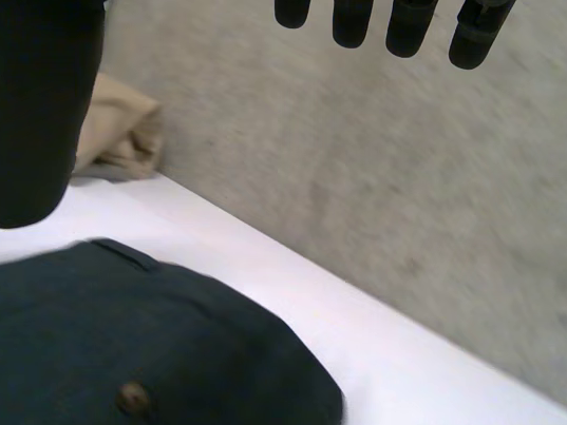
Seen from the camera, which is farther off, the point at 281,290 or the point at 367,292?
point at 367,292
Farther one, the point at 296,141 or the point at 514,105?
point at 296,141
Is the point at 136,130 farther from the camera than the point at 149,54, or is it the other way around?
point at 149,54
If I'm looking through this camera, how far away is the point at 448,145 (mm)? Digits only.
604
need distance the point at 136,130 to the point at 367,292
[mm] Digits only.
464
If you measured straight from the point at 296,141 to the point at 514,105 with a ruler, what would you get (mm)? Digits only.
327
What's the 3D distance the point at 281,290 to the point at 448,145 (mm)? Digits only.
319
